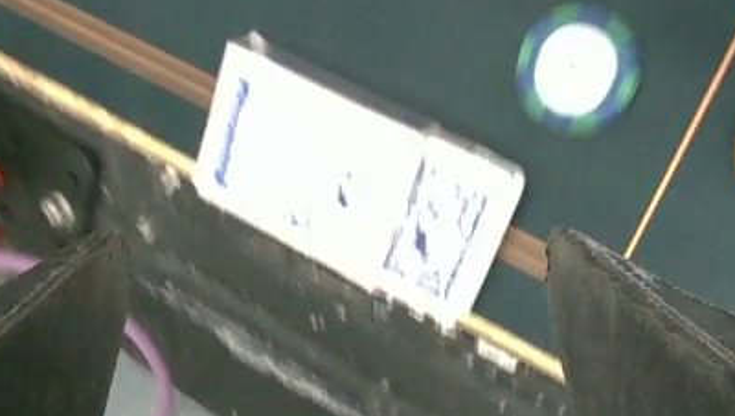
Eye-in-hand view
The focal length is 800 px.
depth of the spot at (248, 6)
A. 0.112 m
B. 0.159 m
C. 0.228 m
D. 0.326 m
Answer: D. 0.326 m
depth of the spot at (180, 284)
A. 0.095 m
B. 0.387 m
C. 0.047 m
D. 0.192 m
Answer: B. 0.387 m
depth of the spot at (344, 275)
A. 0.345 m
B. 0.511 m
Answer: A. 0.345 m
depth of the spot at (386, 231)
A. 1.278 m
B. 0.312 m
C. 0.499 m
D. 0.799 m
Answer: B. 0.312 m
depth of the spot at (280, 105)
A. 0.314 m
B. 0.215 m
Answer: A. 0.314 m
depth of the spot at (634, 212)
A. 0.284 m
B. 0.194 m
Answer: A. 0.284 m
